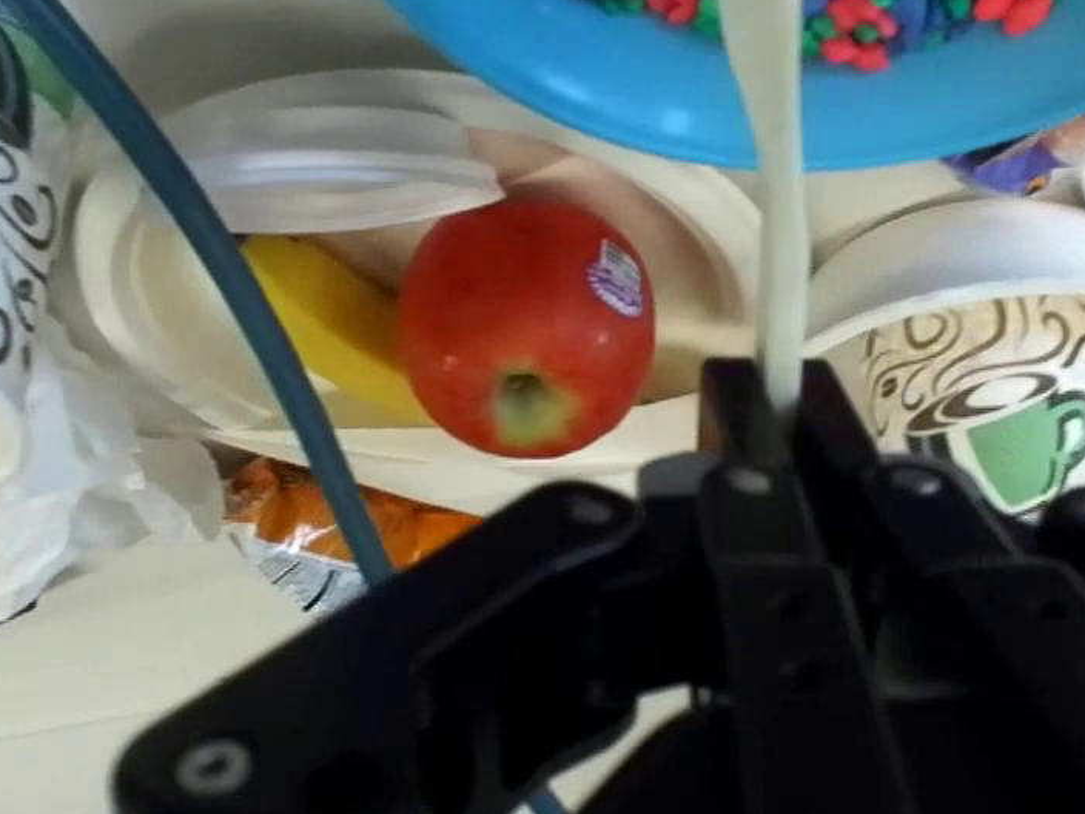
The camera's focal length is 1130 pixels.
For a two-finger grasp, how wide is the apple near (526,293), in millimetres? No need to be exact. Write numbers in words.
Seventy-one millimetres
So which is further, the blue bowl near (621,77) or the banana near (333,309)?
The banana
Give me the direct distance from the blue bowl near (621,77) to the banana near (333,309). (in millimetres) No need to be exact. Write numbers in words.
One hundred fifty-six millimetres
